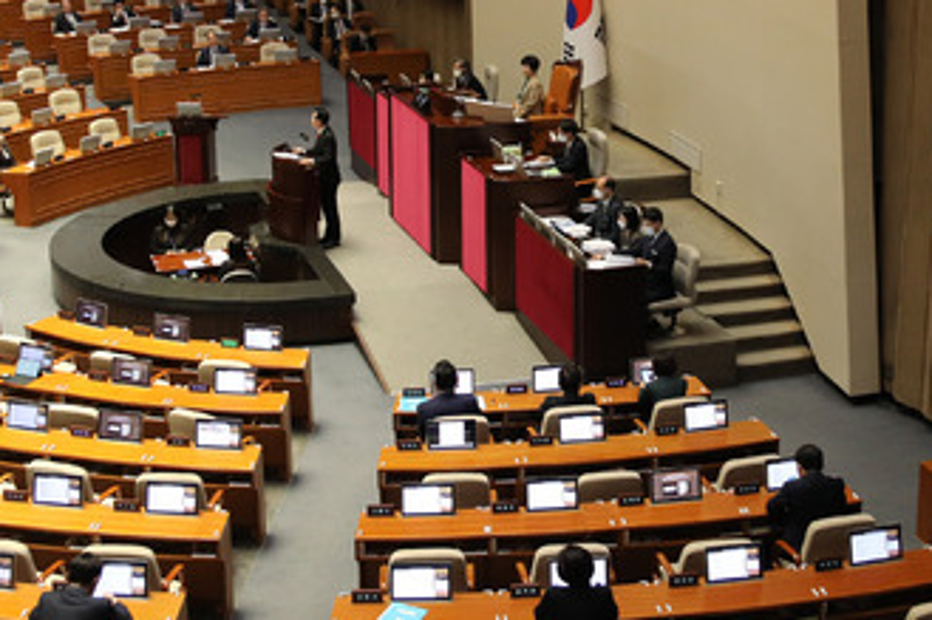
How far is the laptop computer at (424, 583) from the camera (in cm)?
847.7
